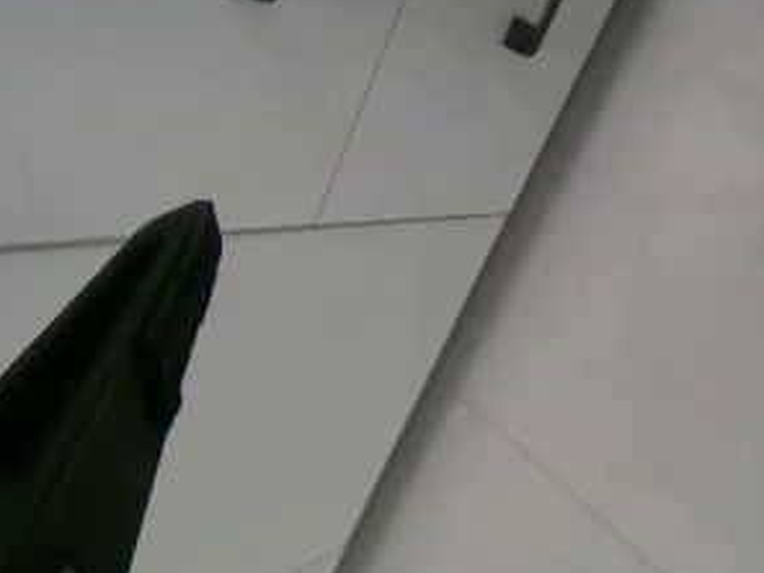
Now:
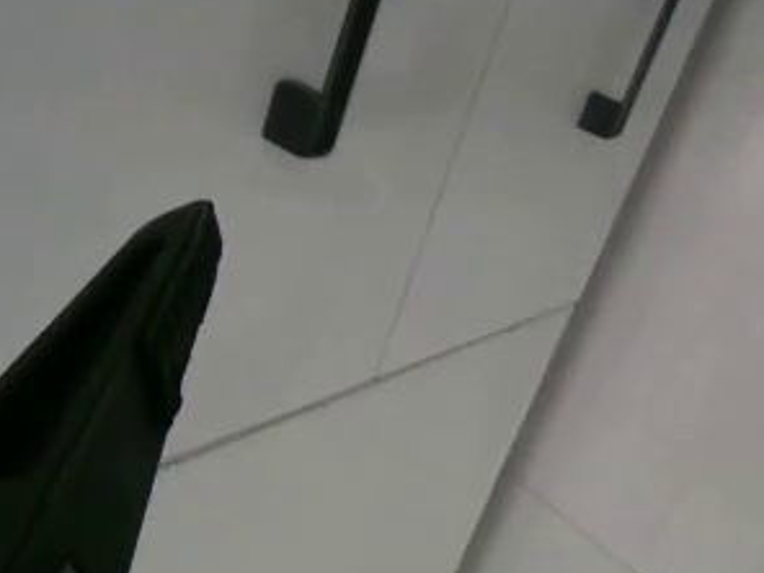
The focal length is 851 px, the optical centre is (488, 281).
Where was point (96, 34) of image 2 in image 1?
out of view
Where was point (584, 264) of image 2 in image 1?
[511, 174]
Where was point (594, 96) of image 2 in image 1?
[516, 21]
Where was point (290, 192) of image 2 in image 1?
[247, 38]
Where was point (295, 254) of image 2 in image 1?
[249, 91]
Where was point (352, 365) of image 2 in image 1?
[294, 206]
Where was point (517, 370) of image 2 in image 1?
[447, 259]
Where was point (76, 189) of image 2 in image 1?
out of view
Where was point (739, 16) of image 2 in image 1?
out of view
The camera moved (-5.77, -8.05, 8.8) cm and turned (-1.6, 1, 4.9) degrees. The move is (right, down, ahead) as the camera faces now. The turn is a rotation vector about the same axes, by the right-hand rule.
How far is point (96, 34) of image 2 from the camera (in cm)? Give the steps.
Same point in image 1: out of view, so can't triangulate
Depth ≈ 21.5 cm
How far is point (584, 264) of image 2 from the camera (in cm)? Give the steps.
Same point in image 1: (511, 174)
Lens distortion: small
With the camera's turn undone = (511, 174) rotated by (1.6, -1, -4.9) degrees = (486, 149)
Shift in y = 149 − 264 = -115 px
Pixels from centre = 149 − 281 = -132 px
Depth = (focal length × move down − pixels from centre × move ahead) ÷ shift = (851 × (-8.05) − (-132) × 8.8) ÷ (-115) = (-6850.55 − (-1161.6)) ÷ (-115) = -5688.95 ÷ (-115) = 49.5 cm
